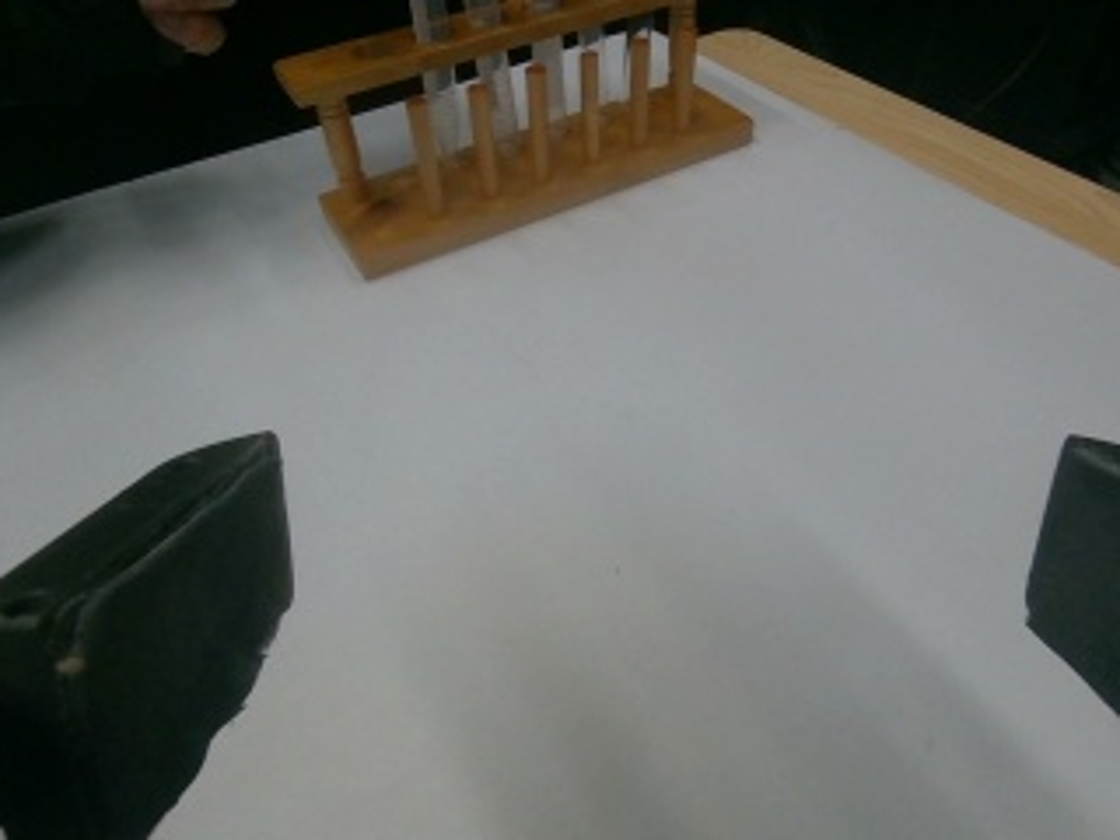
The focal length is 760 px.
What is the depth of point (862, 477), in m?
0.278
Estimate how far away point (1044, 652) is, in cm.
23.0
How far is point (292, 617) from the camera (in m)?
0.250
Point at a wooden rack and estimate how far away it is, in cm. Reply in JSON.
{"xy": [418, 211], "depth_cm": 38.9}
